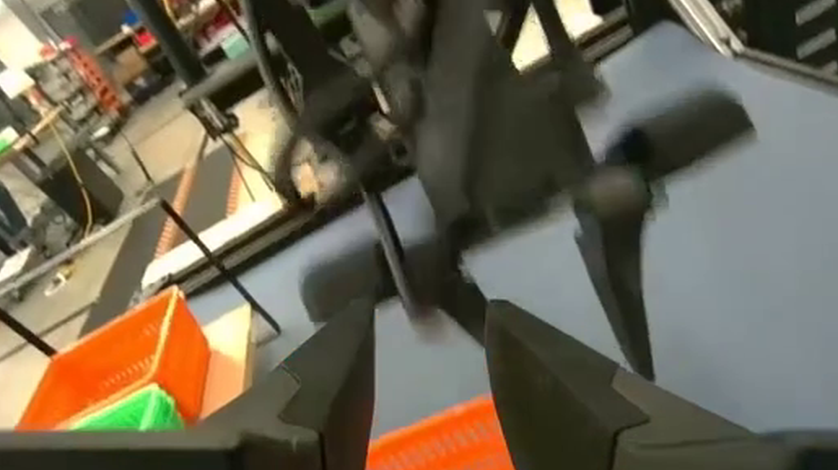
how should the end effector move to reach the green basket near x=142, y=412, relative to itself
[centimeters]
17.4 cm to the left / 18.2 cm down / 19.4 cm forward
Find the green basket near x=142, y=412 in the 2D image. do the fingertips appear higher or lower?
higher
